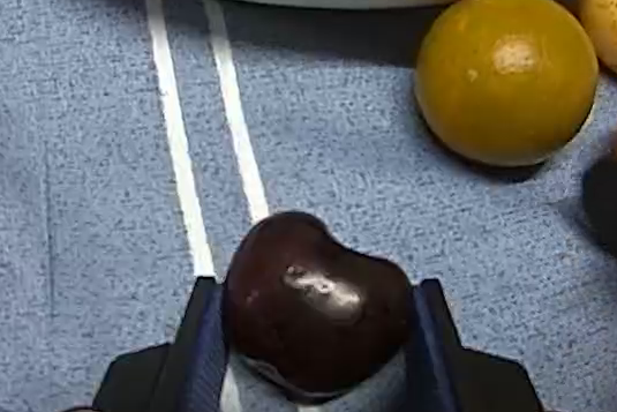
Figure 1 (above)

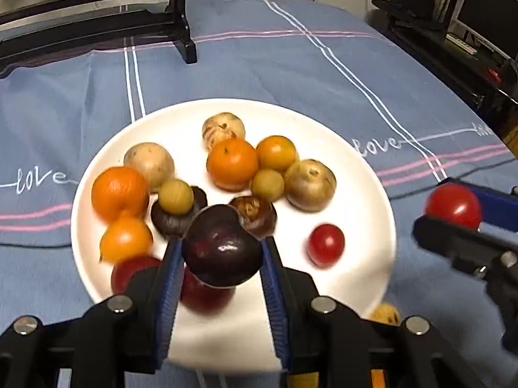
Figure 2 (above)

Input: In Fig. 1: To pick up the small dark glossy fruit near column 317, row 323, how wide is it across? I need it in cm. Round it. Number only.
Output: 3
